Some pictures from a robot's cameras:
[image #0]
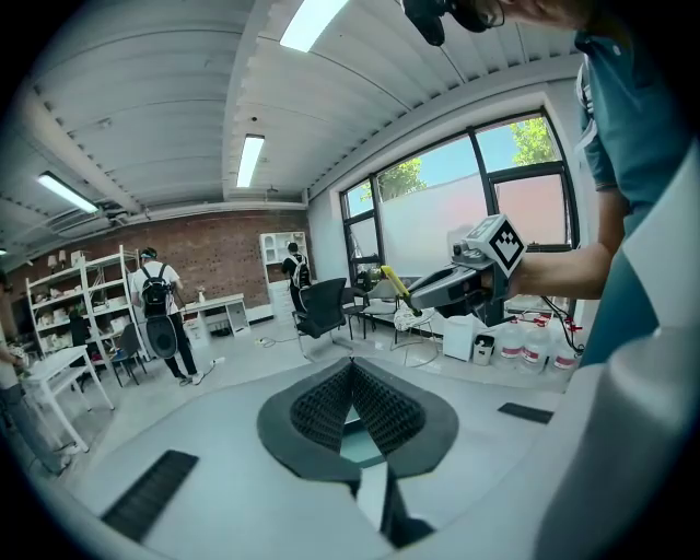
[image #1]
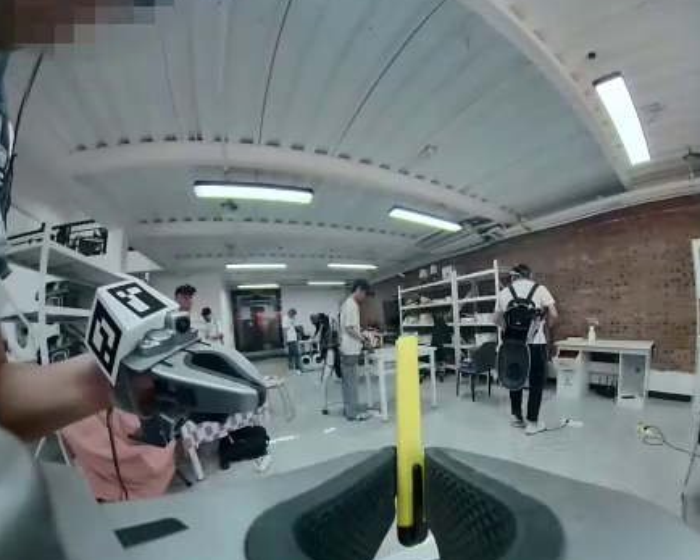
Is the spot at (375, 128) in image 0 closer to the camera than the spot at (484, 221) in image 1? yes
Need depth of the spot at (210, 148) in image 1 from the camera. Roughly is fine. around 2.4 metres
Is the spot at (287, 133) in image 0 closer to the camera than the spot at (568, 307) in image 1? yes
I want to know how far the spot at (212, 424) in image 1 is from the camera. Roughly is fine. around 1.9 metres
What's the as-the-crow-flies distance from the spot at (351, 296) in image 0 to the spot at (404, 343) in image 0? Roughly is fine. around 1.3 metres
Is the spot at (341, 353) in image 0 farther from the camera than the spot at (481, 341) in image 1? no
